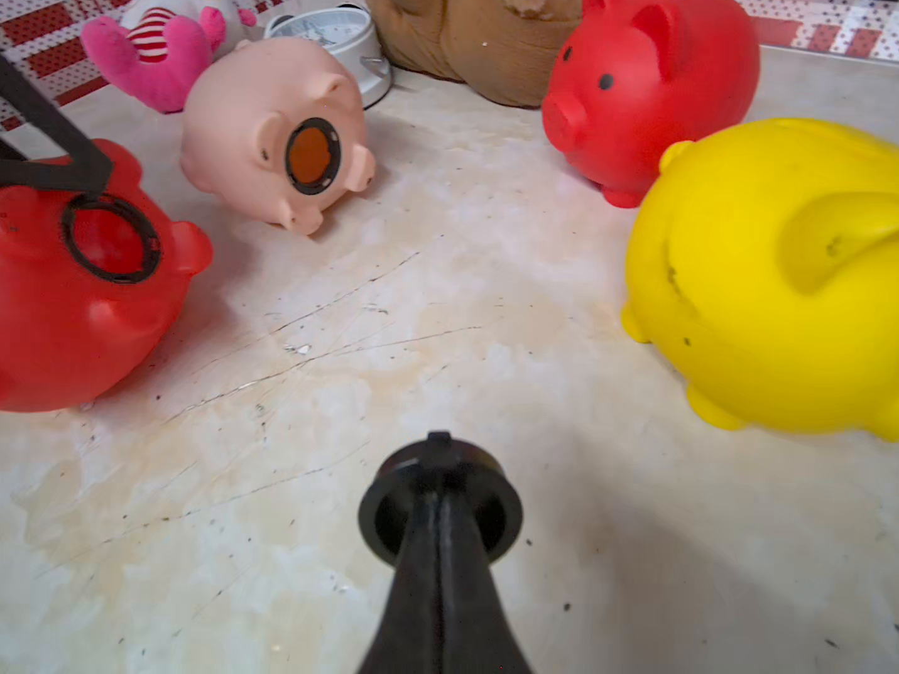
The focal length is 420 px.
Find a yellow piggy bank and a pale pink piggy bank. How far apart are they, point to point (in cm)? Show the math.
Yellow piggy bank: at (823, 269), depth ≈ 11.9 cm
Pale pink piggy bank: at (275, 151), depth ≈ 23.9 cm
Difference across the image ≈ 21.1 cm
Depth difference = 23.9 - 11.9 = 12.0 cm
Straight-line distance = √(difference across the image² + depth difference²) = √(21.1² + 12.0²) = 24.3 cm
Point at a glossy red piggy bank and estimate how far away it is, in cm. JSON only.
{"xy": [656, 68], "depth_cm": 21.4}
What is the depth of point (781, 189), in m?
0.138
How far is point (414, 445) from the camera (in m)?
0.101
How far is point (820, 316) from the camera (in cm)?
12.5
